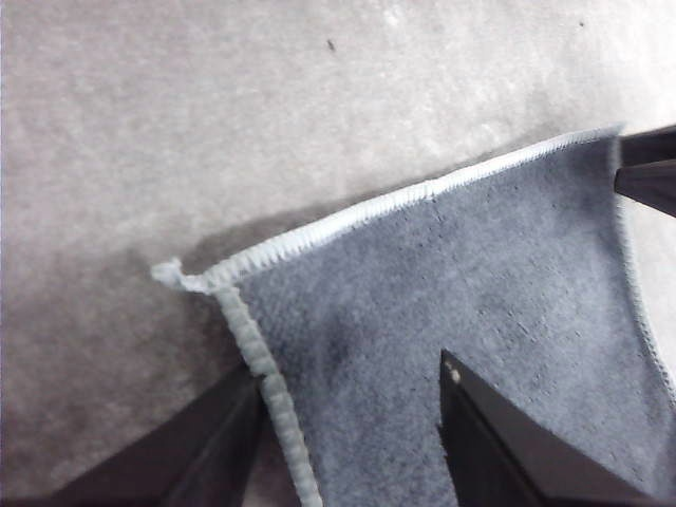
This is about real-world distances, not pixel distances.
distance from the spot at (521, 27) to the spot at (271, 190) is roughly 188mm
The spot at (45, 158) has a depth from the camera of 104mm.
The vector from the spot at (389, 232) to the spot at (346, 365) has a length of 47mm.
The segment joining the spot at (515, 37) and the spot at (45, 158) has a length of 226mm.
Of the two, the spot at (348, 283) and the spot at (521, 27), the one nearest the camera is the spot at (348, 283).
Comparing the spot at (389, 232) with the spot at (515, 37), the object at greater depth is the spot at (515, 37).
